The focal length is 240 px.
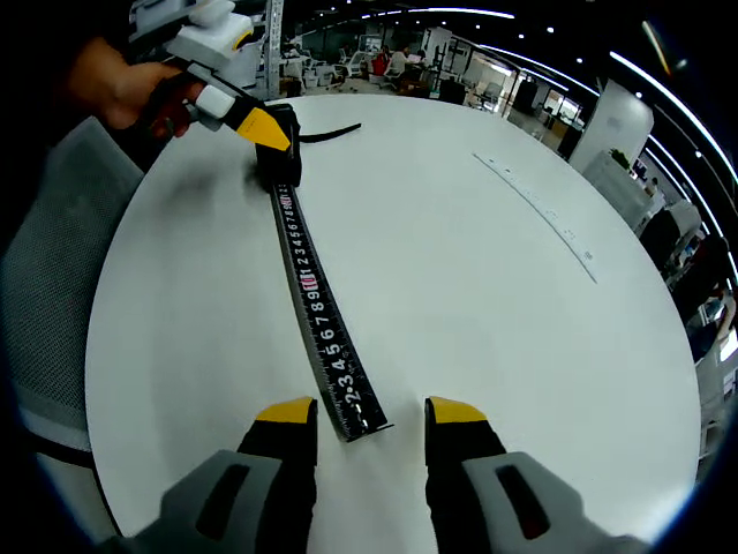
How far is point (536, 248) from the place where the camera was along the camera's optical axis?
240mm

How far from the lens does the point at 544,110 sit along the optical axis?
131.22 inches

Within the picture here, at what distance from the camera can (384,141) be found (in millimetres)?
336

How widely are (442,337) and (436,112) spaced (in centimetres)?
65.0

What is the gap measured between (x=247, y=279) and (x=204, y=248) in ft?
0.205

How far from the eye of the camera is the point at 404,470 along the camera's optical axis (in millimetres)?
109

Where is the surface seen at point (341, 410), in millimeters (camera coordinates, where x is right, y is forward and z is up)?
(-16, 113, -65)

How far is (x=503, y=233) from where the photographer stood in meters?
0.242

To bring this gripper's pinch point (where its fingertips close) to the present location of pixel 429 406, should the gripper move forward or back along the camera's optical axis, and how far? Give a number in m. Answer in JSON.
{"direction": "back", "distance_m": 0.028}

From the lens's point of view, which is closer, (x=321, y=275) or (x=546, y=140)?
(x=321, y=275)

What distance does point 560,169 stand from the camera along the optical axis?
509mm

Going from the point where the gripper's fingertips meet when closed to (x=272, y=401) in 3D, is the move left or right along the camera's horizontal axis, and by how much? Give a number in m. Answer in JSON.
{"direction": "left", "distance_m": 0.063}

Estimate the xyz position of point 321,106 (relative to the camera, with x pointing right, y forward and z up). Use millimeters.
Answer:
(-120, 438, 408)

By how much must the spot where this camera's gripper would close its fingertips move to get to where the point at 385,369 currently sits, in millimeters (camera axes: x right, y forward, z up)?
(3, 18, 9)

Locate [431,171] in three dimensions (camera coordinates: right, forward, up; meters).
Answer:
(0.078, 0.296, 0.153)

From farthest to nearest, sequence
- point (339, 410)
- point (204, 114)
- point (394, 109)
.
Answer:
point (394, 109) > point (204, 114) > point (339, 410)

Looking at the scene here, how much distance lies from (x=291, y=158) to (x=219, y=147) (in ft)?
0.720

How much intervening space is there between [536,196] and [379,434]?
16.40 inches

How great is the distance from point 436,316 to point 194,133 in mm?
588

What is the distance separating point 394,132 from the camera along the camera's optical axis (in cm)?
37.1

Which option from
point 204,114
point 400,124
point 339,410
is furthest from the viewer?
point 400,124

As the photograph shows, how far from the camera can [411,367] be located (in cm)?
14.6

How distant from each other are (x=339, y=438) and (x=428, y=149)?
1.297ft

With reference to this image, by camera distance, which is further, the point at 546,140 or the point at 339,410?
the point at 546,140

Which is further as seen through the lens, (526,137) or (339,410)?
(526,137)

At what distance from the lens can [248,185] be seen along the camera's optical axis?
0.233m

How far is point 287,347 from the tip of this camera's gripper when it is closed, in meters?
0.064
